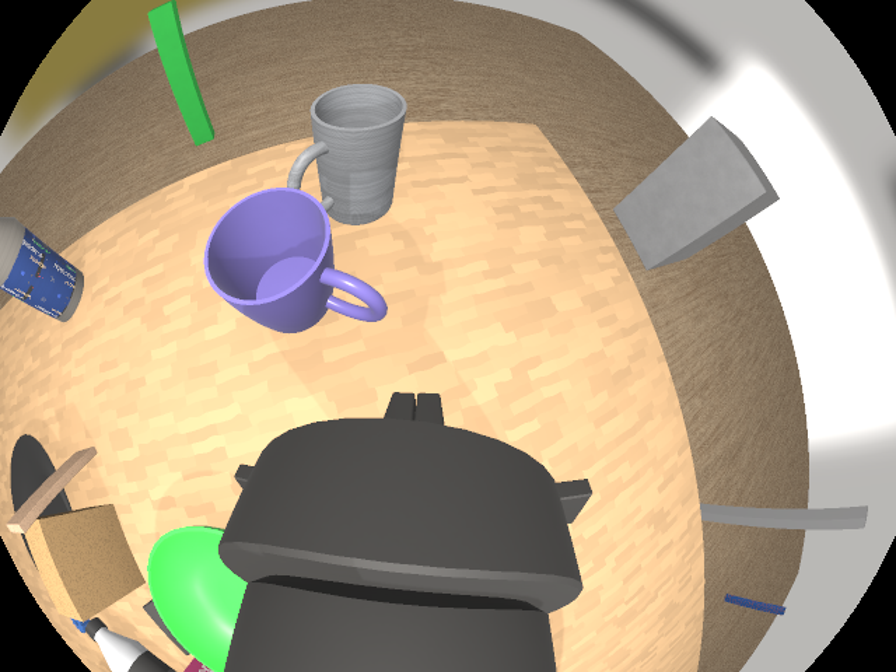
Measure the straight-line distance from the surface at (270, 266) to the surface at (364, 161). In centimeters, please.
11.3
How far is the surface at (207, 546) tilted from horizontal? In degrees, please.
36
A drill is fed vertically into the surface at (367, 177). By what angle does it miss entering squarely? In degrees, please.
90
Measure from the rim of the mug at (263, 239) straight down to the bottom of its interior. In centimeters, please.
7.4
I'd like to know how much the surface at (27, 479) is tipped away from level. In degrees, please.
22
